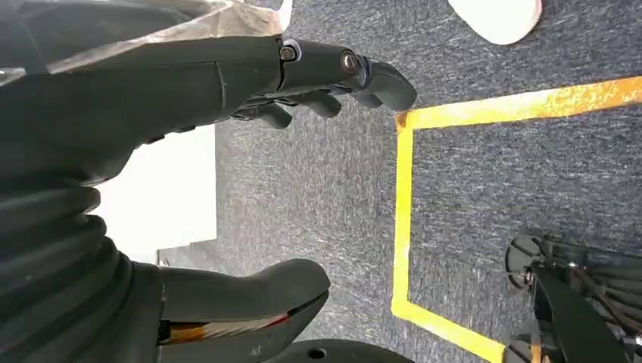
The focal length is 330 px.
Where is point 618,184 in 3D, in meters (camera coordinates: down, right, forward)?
(0.001, 0.398, 0.436)

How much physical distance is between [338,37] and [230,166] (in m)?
0.856

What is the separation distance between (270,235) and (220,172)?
565 mm

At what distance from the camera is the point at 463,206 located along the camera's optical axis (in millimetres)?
614

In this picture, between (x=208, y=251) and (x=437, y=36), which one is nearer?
(x=437, y=36)

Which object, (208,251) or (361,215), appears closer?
(361,215)

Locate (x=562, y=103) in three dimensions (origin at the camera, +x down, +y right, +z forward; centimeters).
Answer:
(-12.1, 35.6, 48.3)

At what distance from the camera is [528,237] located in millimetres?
512

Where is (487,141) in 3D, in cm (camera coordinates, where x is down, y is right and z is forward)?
(-7.4, 28.6, 57.3)

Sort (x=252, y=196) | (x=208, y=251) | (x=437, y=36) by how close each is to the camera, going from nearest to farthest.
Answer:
(x=437, y=36) → (x=252, y=196) → (x=208, y=251)

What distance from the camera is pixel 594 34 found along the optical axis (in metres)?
0.451

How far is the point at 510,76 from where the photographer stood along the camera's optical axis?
539 millimetres

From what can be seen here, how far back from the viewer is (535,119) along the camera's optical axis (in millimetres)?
511

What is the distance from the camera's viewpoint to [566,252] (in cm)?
45.8

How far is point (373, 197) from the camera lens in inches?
31.52

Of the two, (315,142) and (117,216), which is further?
(117,216)

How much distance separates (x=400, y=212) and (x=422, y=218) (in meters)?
0.061

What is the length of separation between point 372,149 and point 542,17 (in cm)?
41.0

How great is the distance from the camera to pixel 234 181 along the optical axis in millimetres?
1484

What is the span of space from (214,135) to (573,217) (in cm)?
153.6

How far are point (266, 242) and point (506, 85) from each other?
38.50 inches

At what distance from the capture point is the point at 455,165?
0.624 m

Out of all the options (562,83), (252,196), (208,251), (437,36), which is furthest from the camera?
(208,251)
